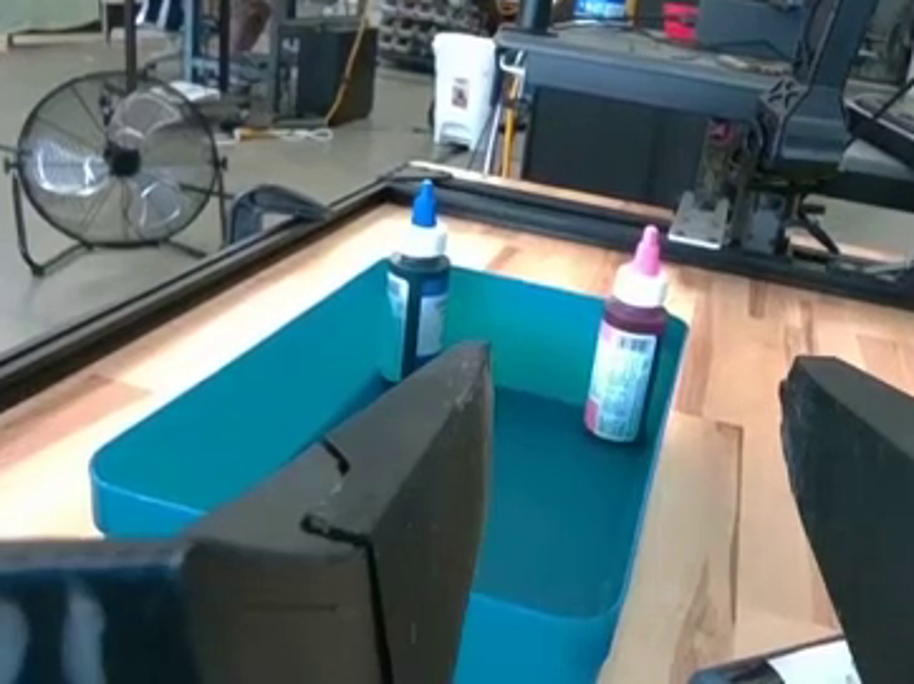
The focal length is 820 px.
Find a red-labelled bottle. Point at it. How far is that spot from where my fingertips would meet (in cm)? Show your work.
Where the fingertips would meet: pixel (645, 381), depth ≈ 11.0 cm
Red-labelled bottle: pixel (632, 316), depth ≈ 41.2 cm
Ahead = object depth - fingertip depth = 41.2 - 11.0 = 30.2 cm
Right of the fingertips ≈ 2.1 cm
Down from the fingertips ≈ 2.0 cm
Total distance = sqrt(ahead^2 + right^2 + down^2) = sqrt(30.2^2 + 2.1^2 + 2.0^2) = 30.3 cm
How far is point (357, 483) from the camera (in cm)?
6.7
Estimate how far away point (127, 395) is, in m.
0.42
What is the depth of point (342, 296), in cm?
41.9
